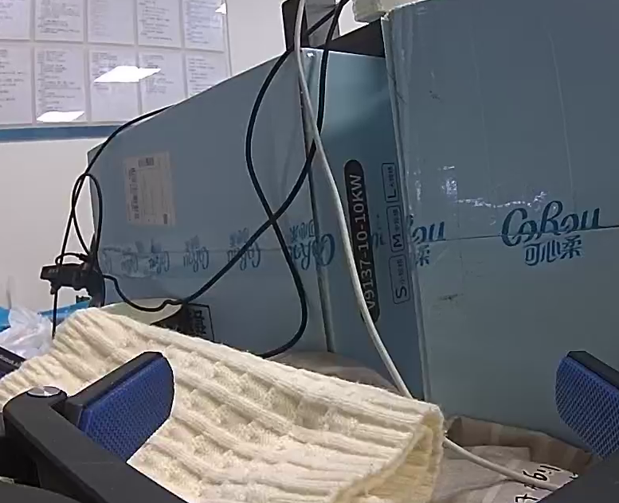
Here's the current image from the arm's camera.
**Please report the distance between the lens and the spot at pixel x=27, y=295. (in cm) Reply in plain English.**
Looking through the camera, the spot at pixel x=27, y=295 is about 199.7 cm away.

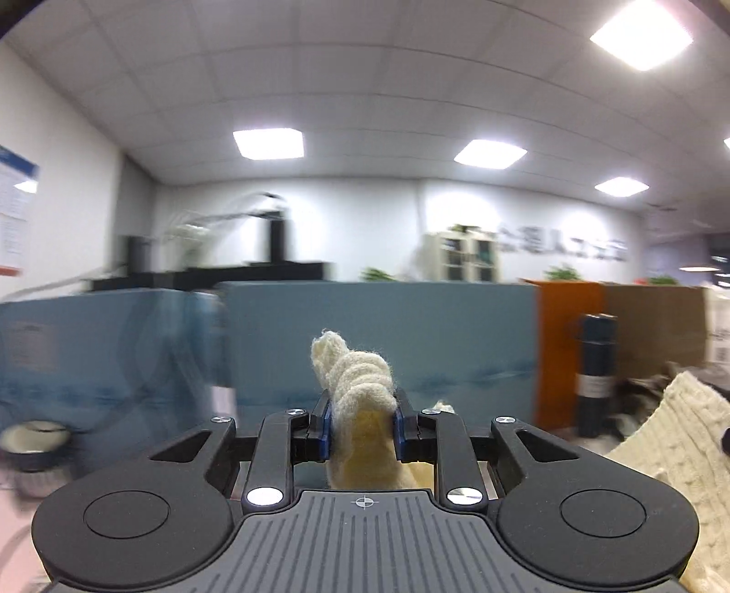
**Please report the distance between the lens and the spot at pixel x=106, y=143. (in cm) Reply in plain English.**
Looking through the camera, the spot at pixel x=106, y=143 is about 218.9 cm away.

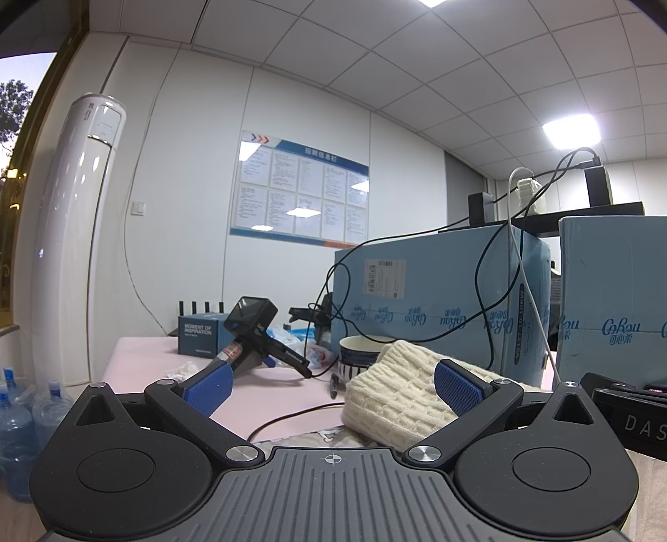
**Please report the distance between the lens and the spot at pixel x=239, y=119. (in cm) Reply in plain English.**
Looking through the camera, the spot at pixel x=239, y=119 is about 201.2 cm away.

